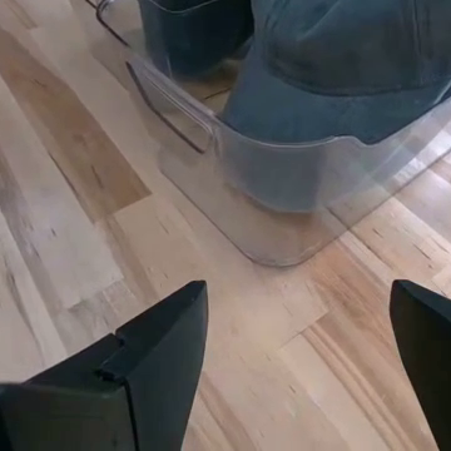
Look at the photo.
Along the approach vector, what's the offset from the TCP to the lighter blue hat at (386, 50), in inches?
4.8 inches
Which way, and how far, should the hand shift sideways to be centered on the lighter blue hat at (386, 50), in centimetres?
4.8 centimetres to the right
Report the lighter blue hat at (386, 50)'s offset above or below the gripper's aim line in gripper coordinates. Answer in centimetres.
6.7 centimetres up
